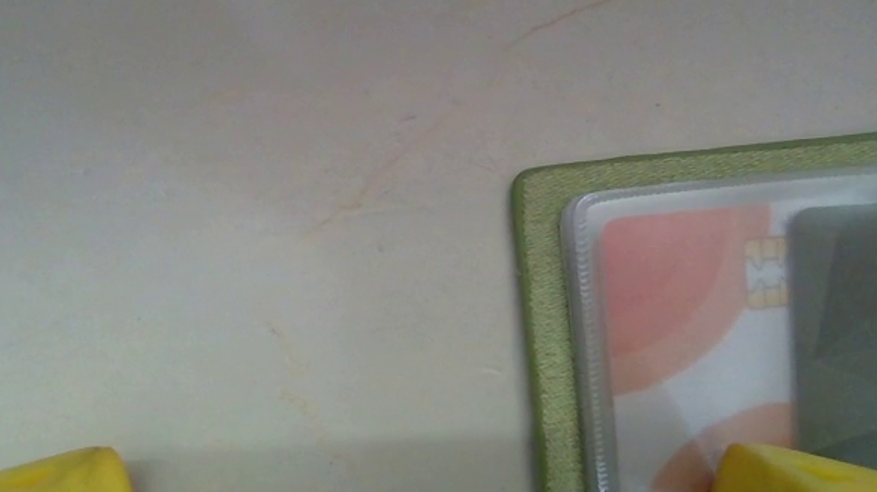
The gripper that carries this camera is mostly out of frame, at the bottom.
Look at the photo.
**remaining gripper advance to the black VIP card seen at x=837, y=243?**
1.3 cm.

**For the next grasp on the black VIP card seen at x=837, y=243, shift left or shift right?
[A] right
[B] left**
A

